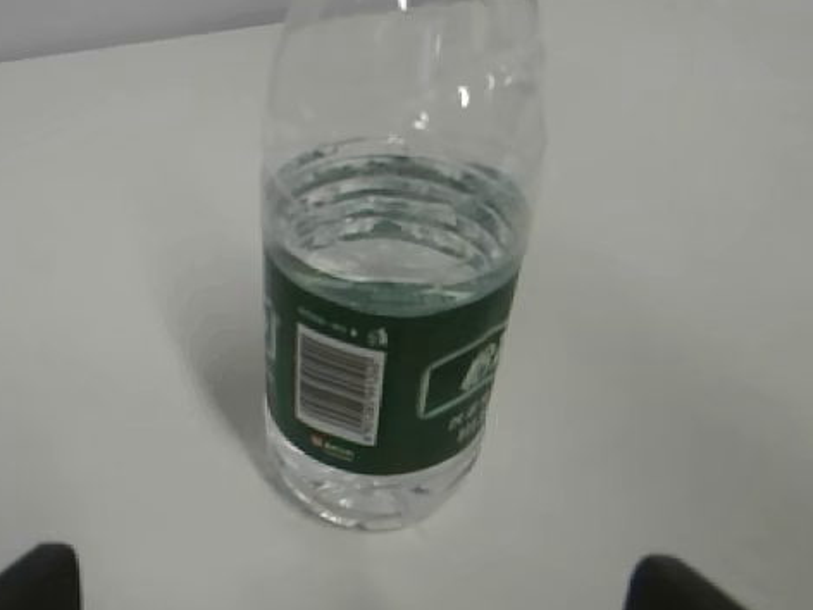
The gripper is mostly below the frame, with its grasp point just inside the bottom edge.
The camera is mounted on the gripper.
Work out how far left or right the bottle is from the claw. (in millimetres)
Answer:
13 mm to the right
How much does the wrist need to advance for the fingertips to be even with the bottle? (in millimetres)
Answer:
75 mm
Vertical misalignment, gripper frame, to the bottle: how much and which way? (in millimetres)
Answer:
44 mm up
